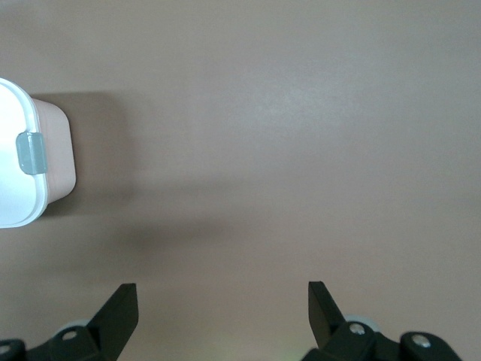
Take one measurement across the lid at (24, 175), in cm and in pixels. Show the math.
Actual size ≈ 21.8 cm
Edges: (24, 91), (24, 225)
Size in the image = 225 − 91 = 134 px
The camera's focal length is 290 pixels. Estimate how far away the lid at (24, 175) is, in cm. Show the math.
Depth = focal length × actual size ÷ size in the image = 290 × 21.8 ÷ 134 = 47.2 cm
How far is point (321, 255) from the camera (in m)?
0.636
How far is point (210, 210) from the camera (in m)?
0.624
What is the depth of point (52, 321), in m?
0.667
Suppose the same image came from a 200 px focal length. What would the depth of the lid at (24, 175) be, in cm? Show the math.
Depth = focal length × actual size ÷ size in the image = 200 × 21.8 ÷ 134 = 32.5 cm
